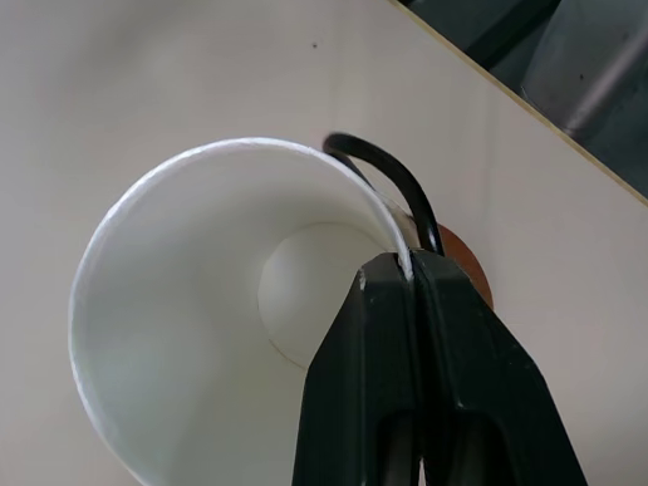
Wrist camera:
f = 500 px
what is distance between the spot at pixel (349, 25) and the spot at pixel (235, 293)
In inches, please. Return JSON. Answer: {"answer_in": 8.8}
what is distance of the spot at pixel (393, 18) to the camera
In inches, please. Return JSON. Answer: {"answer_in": 11.7}
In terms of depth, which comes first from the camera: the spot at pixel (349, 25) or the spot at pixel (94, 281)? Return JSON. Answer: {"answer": "spot at pixel (94, 281)"}
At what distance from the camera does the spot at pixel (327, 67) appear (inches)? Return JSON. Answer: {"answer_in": 12.1}
